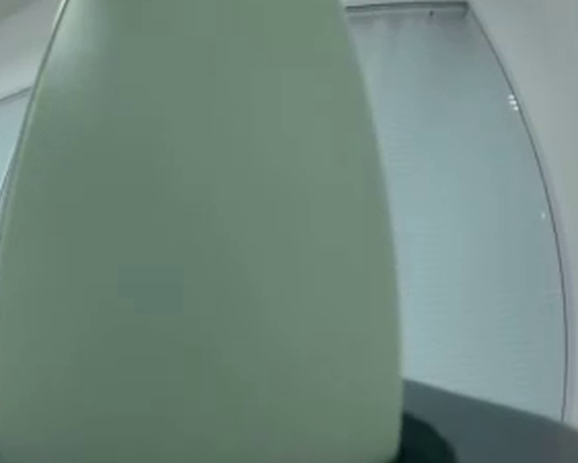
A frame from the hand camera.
1. If I'm looking through this camera, how far away is the surface at (15, 83)? Answer in inches. A rough figure will do.
51 in
2. Tell me which of the surface at (356, 31) and the surface at (424, 177) is more distant from the lens.
The surface at (356, 31)
3. How far apart, point to point, are the surface at (424, 177) and the surface at (445, 97)? Answer in inches. A rough figure will do.
12 in
4. Depth estimate for the surface at (443, 19), please. Answer in inches. A rough figure will do.
43 in
5. How far apart are the surface at (15, 83) and the surface at (356, 31) in real space, point to point? Answer in inches. A rough figure will do.
78 in
